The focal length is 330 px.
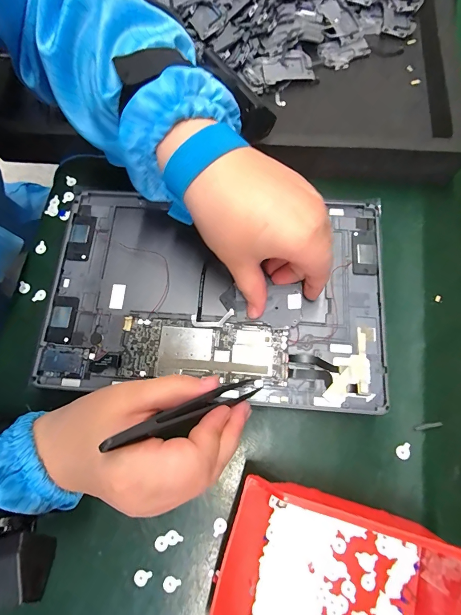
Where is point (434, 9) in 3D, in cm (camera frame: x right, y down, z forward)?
(19.6, -28.7, 31.9)

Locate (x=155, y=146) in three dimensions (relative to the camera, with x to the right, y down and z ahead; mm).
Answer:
(-44, -95, 195)

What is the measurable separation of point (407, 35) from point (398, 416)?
374 mm

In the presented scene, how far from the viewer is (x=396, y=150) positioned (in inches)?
10.98

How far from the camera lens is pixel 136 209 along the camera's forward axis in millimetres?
288

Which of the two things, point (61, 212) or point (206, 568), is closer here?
point (206, 568)

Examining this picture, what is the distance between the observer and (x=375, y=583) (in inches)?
8.60

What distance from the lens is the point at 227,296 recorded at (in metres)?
0.258

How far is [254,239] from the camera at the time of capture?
0.197 metres

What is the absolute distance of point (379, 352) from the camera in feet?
0.798

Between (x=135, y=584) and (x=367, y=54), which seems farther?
(x=367, y=54)

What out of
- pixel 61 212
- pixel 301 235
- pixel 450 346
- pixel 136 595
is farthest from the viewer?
pixel 61 212

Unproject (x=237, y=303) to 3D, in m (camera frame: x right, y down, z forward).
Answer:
(0.006, -0.003, 0.255)

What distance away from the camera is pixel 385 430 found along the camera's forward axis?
251mm

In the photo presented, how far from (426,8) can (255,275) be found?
0.347 m

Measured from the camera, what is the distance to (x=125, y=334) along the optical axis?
0.254m

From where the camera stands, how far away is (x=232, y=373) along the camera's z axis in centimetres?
24.2

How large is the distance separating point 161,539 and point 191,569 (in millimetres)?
28

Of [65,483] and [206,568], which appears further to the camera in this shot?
[206,568]

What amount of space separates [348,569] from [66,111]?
1.209 ft

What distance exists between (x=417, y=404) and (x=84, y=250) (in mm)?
292

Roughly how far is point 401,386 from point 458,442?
0.051 m

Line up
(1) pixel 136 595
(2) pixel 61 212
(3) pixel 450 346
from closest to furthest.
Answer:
(1) pixel 136 595, (3) pixel 450 346, (2) pixel 61 212
